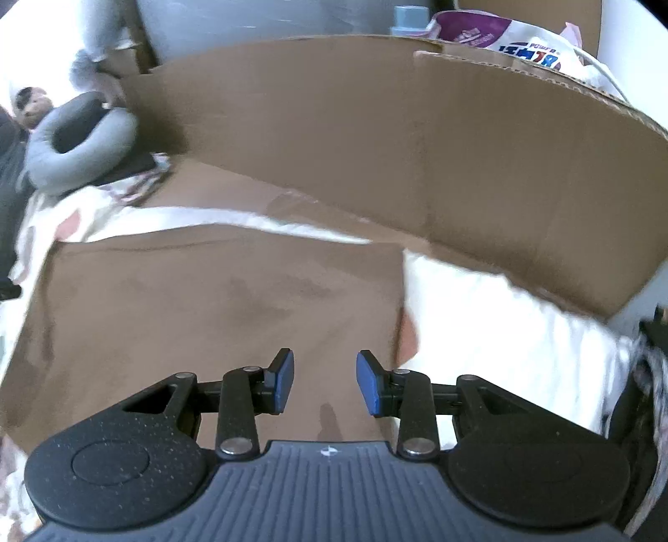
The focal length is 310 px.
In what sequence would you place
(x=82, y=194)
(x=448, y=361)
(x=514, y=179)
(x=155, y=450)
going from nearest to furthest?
1. (x=155, y=450)
2. (x=514, y=179)
3. (x=448, y=361)
4. (x=82, y=194)

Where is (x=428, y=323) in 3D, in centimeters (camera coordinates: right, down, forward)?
(8.6, 3.4, 26.5)

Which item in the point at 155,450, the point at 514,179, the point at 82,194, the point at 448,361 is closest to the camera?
the point at 155,450

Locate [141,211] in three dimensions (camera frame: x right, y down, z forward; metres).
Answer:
(-0.312, -0.121, 0.433)

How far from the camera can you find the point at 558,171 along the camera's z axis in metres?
0.163

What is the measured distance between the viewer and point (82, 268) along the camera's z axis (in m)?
0.345

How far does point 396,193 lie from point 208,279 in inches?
8.27

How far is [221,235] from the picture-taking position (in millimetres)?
326

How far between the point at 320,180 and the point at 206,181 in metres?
0.239

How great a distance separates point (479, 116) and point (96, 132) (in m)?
0.624

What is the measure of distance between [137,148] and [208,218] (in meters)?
0.301

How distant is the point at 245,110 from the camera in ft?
1.114

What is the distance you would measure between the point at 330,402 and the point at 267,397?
0.142m

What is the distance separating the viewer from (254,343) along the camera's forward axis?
10.12 inches

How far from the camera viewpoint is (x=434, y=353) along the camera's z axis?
0.814 ft

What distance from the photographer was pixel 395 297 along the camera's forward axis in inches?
10.42

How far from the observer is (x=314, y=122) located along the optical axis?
29.3cm

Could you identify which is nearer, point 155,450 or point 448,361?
point 155,450

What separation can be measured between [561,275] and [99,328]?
0.497 metres

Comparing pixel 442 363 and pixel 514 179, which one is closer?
pixel 514 179

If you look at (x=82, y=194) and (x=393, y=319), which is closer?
(x=393, y=319)

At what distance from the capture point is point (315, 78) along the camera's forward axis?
244 mm

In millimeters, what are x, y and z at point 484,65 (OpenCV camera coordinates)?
(91, -129, 132)
